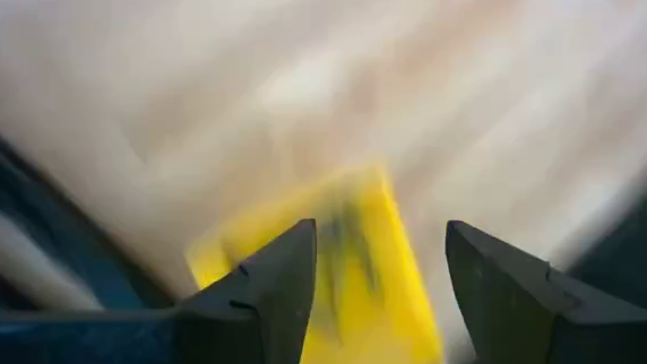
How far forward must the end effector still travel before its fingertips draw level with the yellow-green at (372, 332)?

3.9 inches.

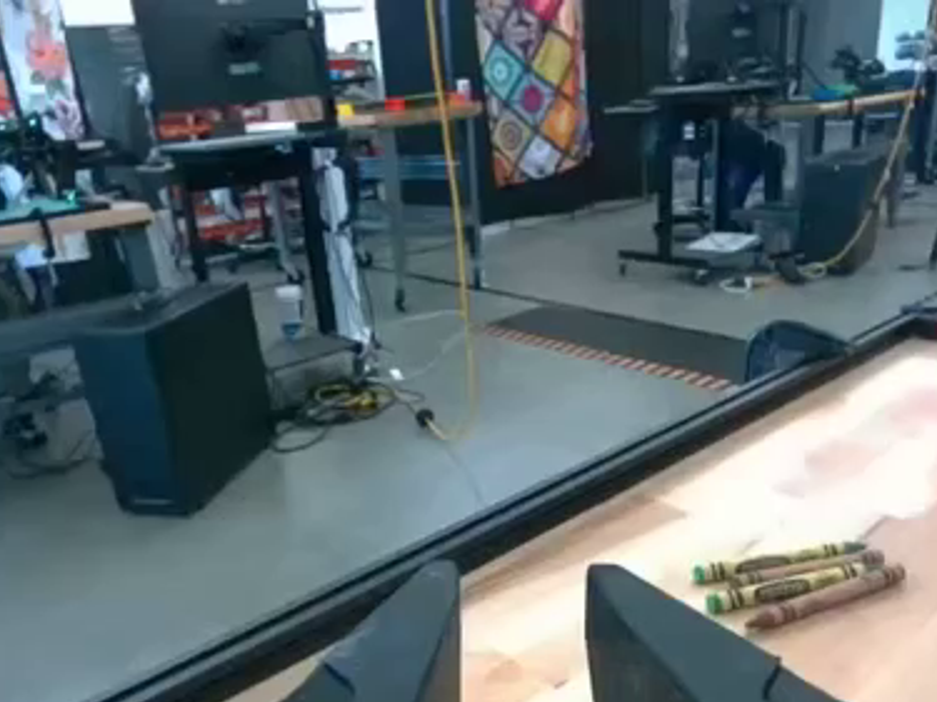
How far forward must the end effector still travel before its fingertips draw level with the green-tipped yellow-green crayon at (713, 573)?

10.1 inches.

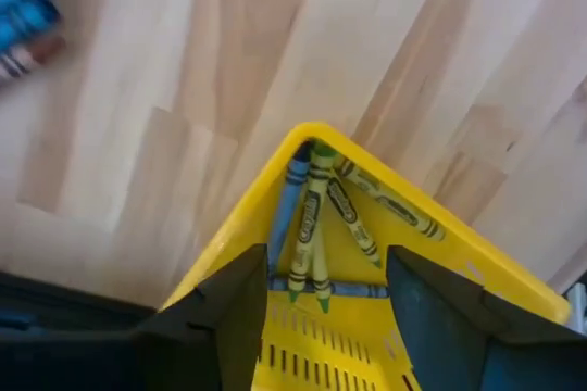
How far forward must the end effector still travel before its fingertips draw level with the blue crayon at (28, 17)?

1.7 inches.

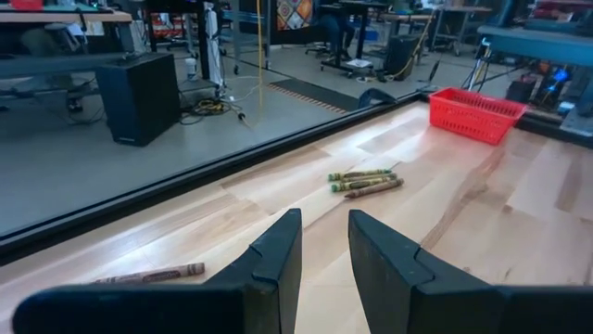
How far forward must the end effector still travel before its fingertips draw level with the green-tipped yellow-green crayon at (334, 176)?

10.6 inches.

